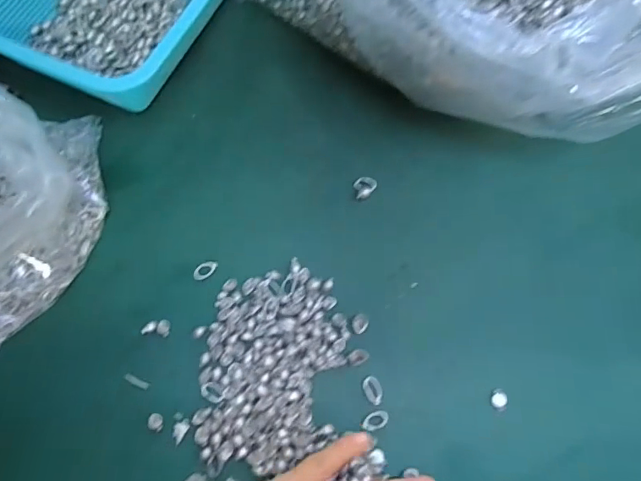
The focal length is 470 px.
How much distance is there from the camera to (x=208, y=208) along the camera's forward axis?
373mm

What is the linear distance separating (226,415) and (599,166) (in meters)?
0.34

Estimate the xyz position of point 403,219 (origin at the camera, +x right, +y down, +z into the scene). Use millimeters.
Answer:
(64, -18, 393)

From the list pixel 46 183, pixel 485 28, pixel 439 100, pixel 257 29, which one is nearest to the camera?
pixel 46 183

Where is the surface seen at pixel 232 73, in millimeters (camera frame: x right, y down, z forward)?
(-82, -152, 416)

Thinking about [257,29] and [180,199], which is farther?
[257,29]

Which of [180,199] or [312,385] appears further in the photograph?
[180,199]

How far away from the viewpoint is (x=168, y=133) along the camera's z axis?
390 mm

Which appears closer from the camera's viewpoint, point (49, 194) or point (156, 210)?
point (49, 194)

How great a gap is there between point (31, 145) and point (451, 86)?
11.91 inches

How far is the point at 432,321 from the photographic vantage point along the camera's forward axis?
386 mm

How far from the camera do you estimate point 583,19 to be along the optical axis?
33.2 cm

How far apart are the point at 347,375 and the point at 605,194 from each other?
24.7cm

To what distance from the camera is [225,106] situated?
405 millimetres

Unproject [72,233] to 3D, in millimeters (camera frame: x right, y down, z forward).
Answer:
(-187, -5, 334)

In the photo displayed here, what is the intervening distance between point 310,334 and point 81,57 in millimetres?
312

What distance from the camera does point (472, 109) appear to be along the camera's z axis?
0.38m

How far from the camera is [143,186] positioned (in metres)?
0.37

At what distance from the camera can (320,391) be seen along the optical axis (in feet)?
1.08

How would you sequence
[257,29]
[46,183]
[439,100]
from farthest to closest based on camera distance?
[257,29] → [439,100] → [46,183]

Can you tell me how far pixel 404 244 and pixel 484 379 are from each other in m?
0.11

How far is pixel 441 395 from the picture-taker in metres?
0.37
